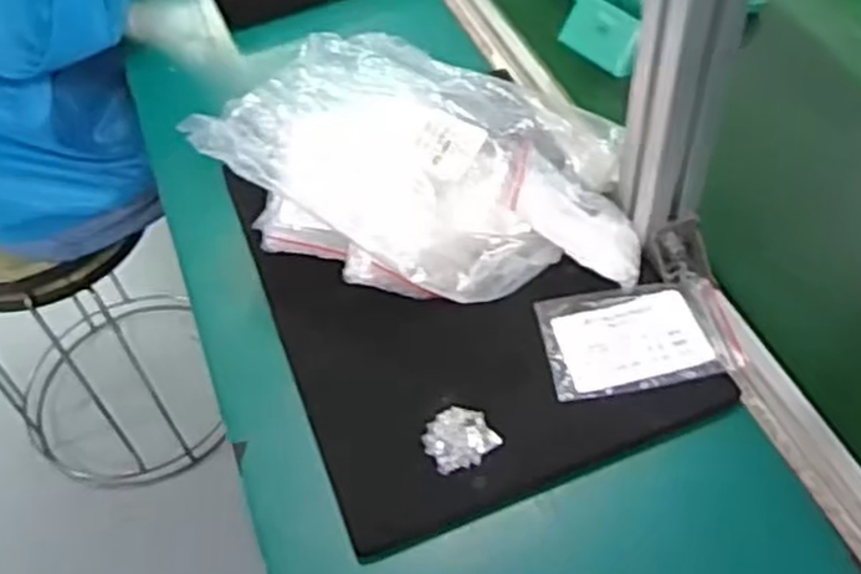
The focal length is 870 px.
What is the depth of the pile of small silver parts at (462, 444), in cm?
52.3
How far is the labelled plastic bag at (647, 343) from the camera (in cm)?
55.8
